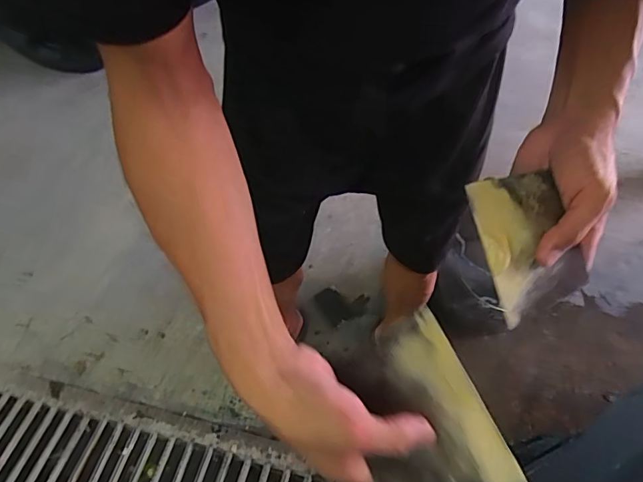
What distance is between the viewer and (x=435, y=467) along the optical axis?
32.3 cm

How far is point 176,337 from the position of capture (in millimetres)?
1192

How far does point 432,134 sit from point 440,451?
0.39m

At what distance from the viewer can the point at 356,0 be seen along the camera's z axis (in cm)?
47.3

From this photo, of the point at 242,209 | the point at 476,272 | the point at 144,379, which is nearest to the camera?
the point at 242,209

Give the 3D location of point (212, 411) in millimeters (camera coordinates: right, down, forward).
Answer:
(-269, 422, 1106)

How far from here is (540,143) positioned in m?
0.40

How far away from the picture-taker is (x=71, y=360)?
1.20 m

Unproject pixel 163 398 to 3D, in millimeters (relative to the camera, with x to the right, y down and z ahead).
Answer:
(-398, 397, 1125)

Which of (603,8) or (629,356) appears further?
(629,356)

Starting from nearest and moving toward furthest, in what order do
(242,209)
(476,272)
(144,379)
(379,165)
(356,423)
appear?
1. (356,423)
2. (242,209)
3. (379,165)
4. (476,272)
5. (144,379)

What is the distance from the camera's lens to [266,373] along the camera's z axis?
31.6 cm

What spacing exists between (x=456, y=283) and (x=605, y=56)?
740 mm

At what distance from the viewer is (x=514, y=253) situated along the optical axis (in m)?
0.37

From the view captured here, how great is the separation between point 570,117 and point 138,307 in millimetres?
1144

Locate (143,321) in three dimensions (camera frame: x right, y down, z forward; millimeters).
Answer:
(-484, 218, 1214)

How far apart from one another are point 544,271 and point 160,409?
3.343 ft

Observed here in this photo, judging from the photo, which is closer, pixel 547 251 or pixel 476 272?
pixel 547 251

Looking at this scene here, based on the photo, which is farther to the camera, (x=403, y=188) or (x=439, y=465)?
(x=403, y=188)

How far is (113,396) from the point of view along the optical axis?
1.15 meters

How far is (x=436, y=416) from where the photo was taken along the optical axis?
34.6 cm

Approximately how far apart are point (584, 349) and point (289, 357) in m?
1.09

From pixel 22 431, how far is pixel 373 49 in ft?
3.98
